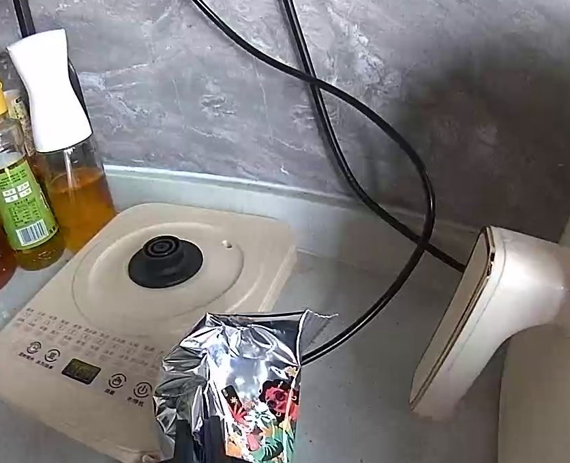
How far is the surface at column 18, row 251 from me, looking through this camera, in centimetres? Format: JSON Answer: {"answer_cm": 33.2}
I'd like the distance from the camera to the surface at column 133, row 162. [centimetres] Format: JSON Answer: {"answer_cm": 39.5}
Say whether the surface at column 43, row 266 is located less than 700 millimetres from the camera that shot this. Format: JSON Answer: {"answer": true}
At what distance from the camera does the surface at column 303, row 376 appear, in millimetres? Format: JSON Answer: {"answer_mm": 255}
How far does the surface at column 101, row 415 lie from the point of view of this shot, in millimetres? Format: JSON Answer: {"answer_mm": 194}
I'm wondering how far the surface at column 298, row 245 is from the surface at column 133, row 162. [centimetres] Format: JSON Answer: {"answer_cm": 18.4}
